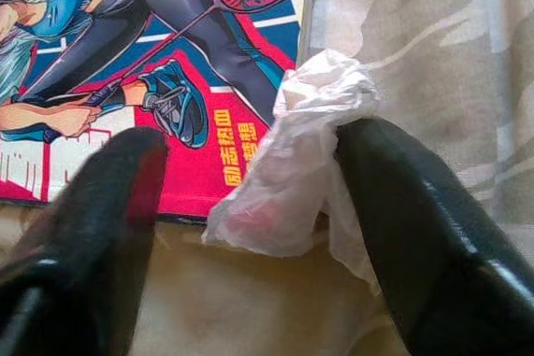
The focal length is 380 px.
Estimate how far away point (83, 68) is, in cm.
16.4
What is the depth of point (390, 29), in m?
0.127
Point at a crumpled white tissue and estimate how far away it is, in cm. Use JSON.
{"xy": [295, 156], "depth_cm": 10.0}
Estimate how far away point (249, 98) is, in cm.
12.9
